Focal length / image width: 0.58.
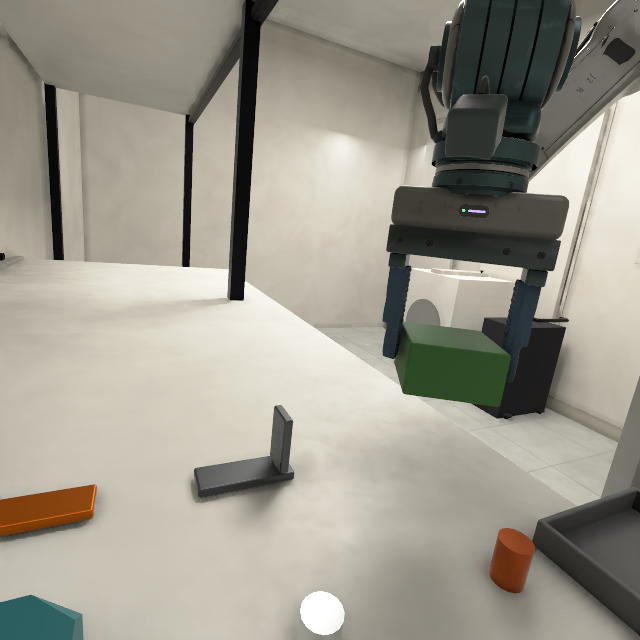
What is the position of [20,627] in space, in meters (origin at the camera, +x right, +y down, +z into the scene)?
(-0.117, 0.120, 0.149)

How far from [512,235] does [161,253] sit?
3464 mm

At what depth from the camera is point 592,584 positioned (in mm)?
249

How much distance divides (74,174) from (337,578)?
3.142 meters

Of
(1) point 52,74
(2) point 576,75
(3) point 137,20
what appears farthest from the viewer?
(1) point 52,74

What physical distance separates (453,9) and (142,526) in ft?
12.013

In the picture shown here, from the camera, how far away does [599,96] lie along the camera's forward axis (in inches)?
20.57

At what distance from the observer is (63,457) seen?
327 mm

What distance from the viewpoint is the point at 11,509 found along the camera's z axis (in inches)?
10.13

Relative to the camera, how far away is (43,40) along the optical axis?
1.218m

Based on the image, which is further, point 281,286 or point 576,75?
point 281,286

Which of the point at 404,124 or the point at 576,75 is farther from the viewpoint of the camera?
the point at 404,124

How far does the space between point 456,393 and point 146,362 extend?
442 millimetres

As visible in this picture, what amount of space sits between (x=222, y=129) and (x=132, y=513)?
3558 mm

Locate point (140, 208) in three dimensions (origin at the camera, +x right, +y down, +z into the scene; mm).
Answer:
(-1488, -925, 3176)

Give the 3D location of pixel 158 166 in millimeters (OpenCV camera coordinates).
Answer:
(-1329, -1264, 3153)

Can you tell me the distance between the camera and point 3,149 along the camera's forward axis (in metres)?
1.231

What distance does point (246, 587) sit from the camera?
9.04 inches

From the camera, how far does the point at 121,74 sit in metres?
1.453

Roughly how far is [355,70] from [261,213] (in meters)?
1.624

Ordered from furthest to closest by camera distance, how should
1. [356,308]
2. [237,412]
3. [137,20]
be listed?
[356,308]
[137,20]
[237,412]

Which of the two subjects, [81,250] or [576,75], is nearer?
[576,75]

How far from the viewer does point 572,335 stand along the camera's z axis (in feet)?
8.363
